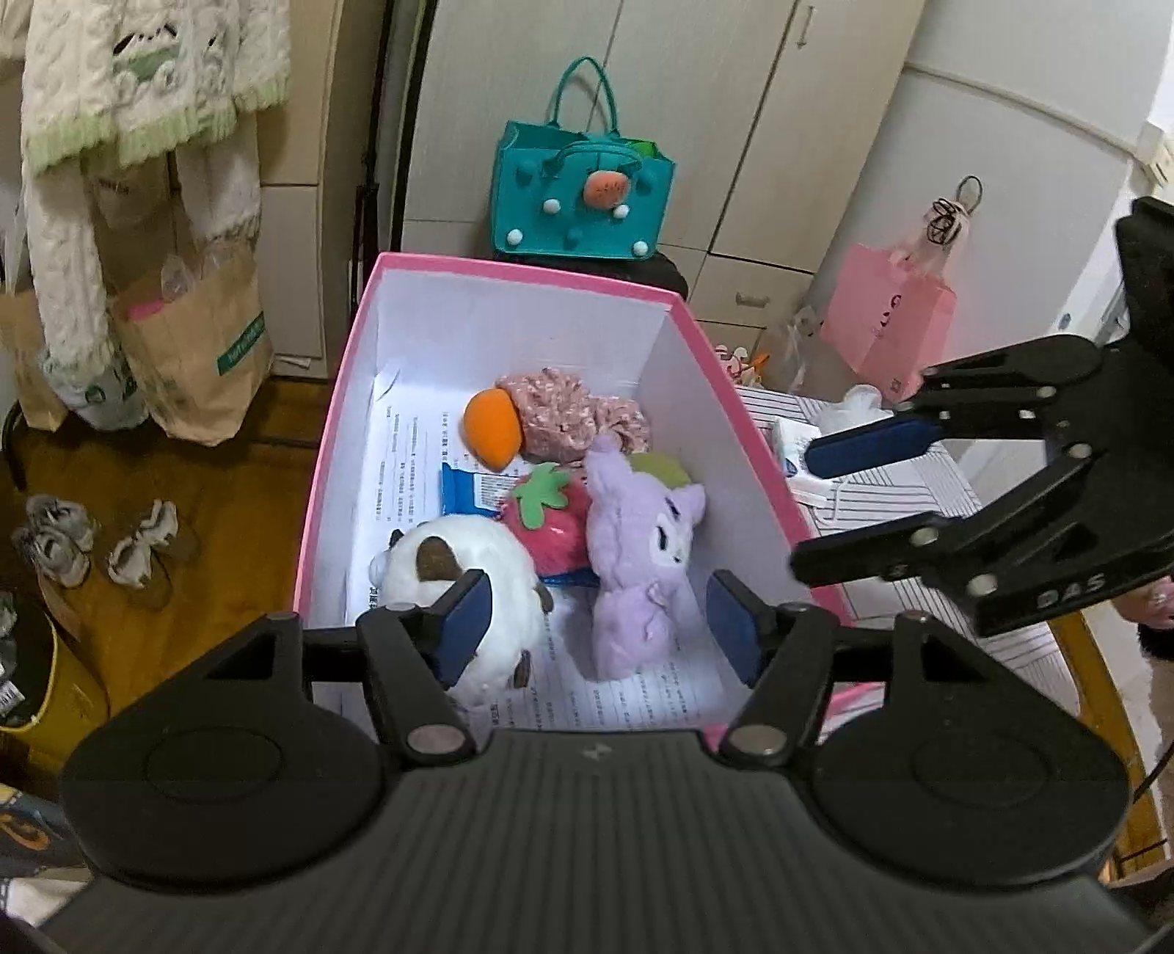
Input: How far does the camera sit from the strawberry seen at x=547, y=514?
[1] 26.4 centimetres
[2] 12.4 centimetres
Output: 1
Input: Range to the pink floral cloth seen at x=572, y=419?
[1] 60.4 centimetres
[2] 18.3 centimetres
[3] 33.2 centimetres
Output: 3
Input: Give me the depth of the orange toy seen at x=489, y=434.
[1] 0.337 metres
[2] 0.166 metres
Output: 1
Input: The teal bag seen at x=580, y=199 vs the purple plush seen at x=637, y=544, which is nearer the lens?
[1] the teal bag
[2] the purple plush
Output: 2
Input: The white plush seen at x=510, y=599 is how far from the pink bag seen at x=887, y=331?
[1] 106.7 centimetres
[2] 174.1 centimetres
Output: 1
